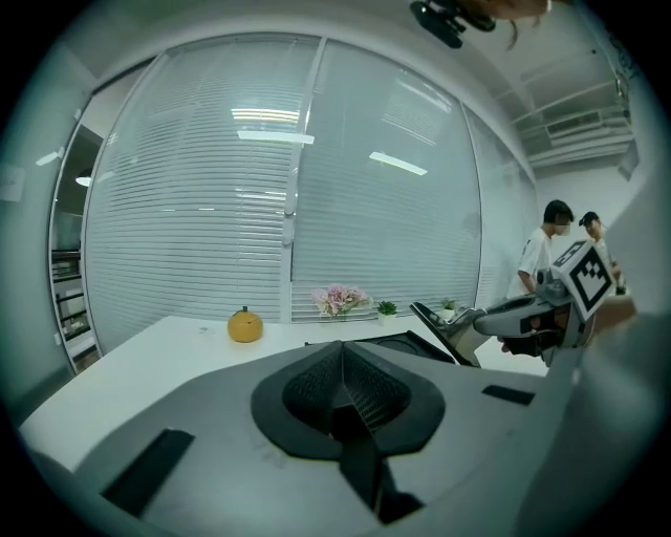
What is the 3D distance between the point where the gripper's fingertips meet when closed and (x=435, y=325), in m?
0.167

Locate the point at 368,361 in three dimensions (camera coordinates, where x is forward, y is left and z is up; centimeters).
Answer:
(7.7, -1.6, -5.3)

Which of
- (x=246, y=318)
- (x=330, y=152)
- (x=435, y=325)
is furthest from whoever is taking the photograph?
(x=330, y=152)

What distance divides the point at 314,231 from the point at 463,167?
994mm

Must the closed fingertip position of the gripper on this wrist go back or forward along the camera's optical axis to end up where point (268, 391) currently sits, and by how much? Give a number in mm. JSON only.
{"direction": "back", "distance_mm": 61}

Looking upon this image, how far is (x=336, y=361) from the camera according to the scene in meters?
0.093

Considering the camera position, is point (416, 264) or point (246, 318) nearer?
point (246, 318)

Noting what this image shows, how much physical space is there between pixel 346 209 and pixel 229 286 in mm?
484

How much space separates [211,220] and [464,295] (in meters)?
1.264

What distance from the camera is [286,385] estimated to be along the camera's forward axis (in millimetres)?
55

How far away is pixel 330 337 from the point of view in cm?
45.3

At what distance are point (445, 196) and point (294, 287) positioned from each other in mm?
829

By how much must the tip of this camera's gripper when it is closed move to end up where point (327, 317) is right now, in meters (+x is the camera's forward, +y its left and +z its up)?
(0.442, 0.049, -0.137)

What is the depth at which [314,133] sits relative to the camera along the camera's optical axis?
491 millimetres

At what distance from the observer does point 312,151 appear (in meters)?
0.497

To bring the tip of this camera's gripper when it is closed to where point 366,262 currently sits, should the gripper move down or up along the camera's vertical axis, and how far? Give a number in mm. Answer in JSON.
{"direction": "up", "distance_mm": 61}

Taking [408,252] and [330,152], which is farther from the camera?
[408,252]

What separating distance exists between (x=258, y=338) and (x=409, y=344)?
0.385 m

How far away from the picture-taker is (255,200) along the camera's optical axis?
457 mm

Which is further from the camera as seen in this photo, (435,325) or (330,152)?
(330,152)

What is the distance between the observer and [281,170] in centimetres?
46.9

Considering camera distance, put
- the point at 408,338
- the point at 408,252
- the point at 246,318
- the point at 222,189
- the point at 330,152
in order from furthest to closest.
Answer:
the point at 408,252 > the point at 330,152 > the point at 222,189 > the point at 246,318 > the point at 408,338

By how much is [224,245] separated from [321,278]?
1.120 ft

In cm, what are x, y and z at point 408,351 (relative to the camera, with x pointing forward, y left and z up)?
(27.0, -13.5, -17.0)

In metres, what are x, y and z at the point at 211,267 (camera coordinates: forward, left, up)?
(0.436, 0.419, -0.011)

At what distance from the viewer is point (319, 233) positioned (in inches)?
20.92

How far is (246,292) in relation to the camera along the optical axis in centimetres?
47.3
